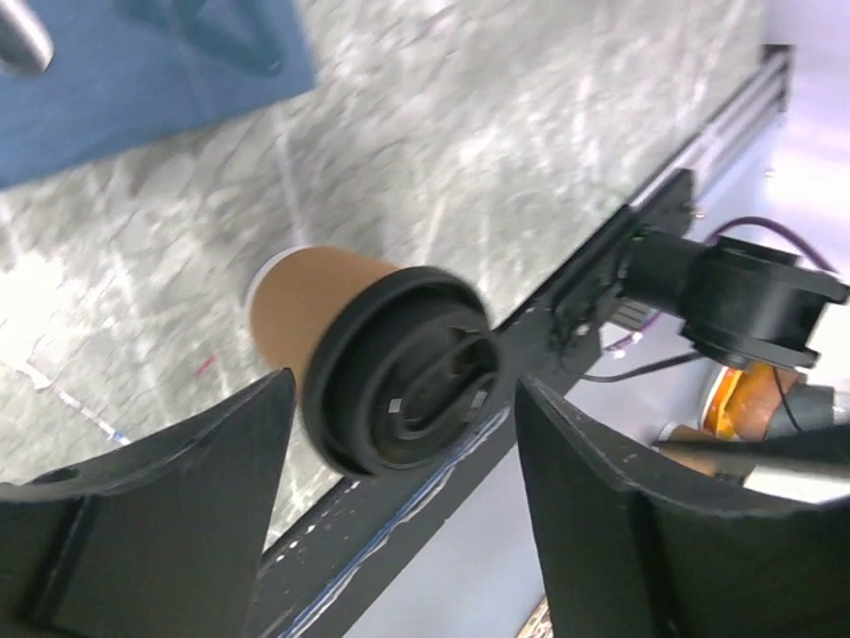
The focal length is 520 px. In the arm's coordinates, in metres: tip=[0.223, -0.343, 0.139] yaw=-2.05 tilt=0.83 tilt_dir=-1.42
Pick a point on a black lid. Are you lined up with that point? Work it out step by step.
Black lid: at (403, 372)
Where the gripper would land if lowered vertically: (340, 343)
Offset right in the picture ~ 0.016 m
Offset up in the picture ~ -0.012 m
Picture right, in the arm's axes = (cos(yaw), sin(yaw)) = (cos(-2.05), sin(-2.05)) = (-0.461, -0.887)
Picture up, in the arm's axes = (-sin(yaw), cos(yaw)) = (0.887, -0.461)
Move = offset right * picture right + offset up * picture up = 0.016 * (-0.461, -0.887) + (-0.012) * (0.887, -0.461) = (-0.018, -0.009) m
Target = tip + move = (0.223, -0.343) + (-0.018, -0.009) = (0.205, -0.352) m
Length of the move = sqrt((-0.018)**2 + (-0.009)**2) = 0.02012 m
Lined up (within 0.02 m)? 0.02012 >= 0.02, so no
